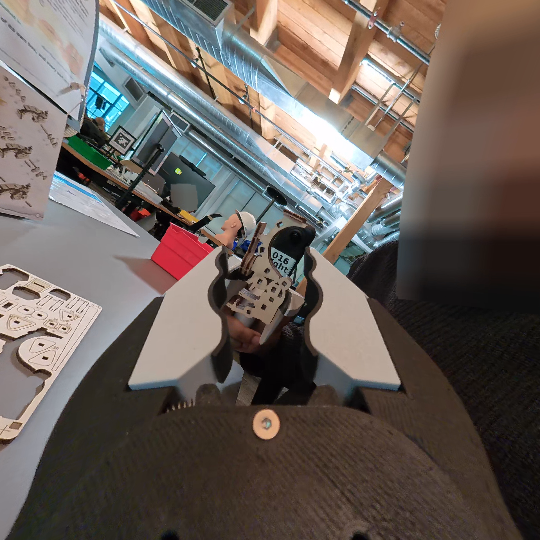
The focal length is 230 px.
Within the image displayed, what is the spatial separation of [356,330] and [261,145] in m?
5.49

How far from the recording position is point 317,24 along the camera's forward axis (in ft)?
8.45

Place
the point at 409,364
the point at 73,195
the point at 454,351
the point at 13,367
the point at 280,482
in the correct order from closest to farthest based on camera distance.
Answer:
1. the point at 280,482
2. the point at 409,364
3. the point at 13,367
4. the point at 454,351
5. the point at 73,195

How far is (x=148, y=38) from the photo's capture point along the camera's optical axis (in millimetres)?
4639

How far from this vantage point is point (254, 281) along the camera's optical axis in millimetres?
170

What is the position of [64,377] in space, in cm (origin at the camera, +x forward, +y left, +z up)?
(16.6, 15.1, -7.9)

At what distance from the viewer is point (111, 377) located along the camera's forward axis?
63 millimetres

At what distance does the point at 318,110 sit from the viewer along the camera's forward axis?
101.25 inches

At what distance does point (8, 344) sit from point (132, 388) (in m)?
0.18

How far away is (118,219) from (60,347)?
24.15 inches

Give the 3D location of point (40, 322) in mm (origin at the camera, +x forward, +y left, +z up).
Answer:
(190, 192, -44)

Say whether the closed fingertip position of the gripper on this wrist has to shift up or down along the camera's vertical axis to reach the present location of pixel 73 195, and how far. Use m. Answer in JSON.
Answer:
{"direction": "up", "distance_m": 0.176}

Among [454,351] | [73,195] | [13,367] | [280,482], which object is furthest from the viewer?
[73,195]

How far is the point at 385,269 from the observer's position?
12.41 inches

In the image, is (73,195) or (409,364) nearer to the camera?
(409,364)

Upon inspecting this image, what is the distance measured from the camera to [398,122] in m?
2.55

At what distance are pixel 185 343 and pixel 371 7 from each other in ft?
9.57

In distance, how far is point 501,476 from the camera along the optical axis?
0.484ft

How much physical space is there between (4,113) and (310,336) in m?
0.43

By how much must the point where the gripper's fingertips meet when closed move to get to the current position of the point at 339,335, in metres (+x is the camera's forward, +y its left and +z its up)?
(-0.077, -0.023, -0.036)

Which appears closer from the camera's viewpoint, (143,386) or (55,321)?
(143,386)

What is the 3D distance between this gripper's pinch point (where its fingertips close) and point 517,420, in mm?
208

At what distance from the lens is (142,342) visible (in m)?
0.07

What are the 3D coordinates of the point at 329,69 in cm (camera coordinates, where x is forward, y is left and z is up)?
(294.9, -77.8, 260.5)

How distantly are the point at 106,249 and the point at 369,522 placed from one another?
51.5cm

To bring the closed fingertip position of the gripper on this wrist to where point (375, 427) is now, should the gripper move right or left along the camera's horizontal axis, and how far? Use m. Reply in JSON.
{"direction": "right", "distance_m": 0.023}
